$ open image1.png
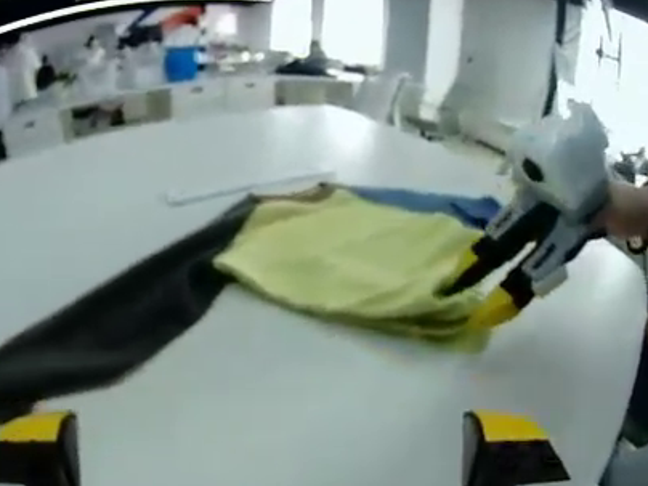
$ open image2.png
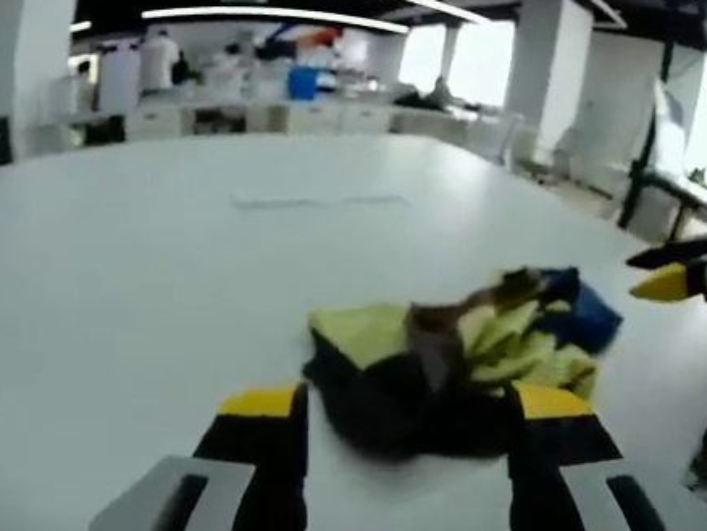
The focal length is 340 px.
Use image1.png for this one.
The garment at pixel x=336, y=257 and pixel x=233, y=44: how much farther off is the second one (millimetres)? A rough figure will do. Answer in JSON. {"result_mm": 4859}
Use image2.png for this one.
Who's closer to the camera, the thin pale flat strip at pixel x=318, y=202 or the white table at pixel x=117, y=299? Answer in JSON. {"result": "white table"}
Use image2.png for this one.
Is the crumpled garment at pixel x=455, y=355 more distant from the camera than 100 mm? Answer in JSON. {"result": true}
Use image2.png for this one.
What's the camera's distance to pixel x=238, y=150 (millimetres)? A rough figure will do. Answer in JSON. {"result_mm": 815}
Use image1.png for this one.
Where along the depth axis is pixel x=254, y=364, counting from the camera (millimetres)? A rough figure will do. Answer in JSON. {"result_mm": 237}
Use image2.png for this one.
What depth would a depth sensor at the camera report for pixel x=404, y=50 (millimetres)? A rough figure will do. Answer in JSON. {"result_mm": 5526}
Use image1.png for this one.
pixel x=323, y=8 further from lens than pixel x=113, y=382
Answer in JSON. {"result": true}
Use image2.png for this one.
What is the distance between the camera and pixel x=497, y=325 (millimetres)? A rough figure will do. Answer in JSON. {"result_mm": 235}
